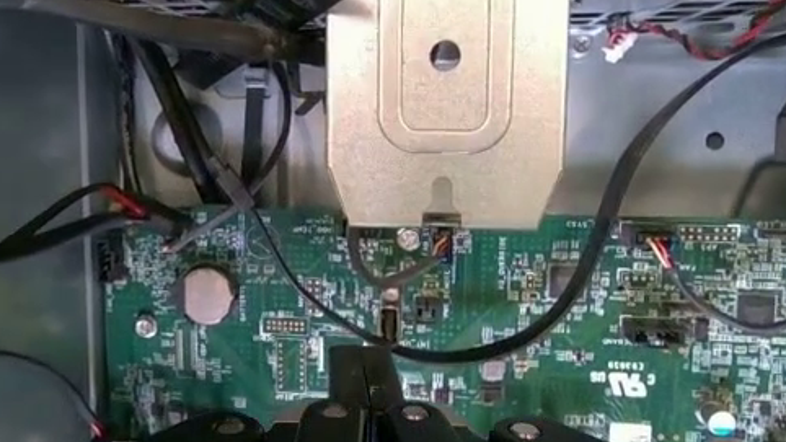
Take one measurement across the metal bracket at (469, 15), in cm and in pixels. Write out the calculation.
Real span ≈ 4.7 cm
Opposite edges: (331, 14), (566, 17)
Span in pixels = √((566 − 331)² + (17 − 14)²) = 235 px
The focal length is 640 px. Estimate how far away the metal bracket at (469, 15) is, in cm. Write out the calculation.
Depth = focal length × real span / span in pixels = 640 × 4.7 / 235 = 12.8 cm
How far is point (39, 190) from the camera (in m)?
0.202
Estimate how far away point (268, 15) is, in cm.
14.4
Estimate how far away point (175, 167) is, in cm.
24.8
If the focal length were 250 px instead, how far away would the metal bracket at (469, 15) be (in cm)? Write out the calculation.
Depth = focal length × real span / span in pixels = 250 × 4.7 / 235 = 5.0 cm
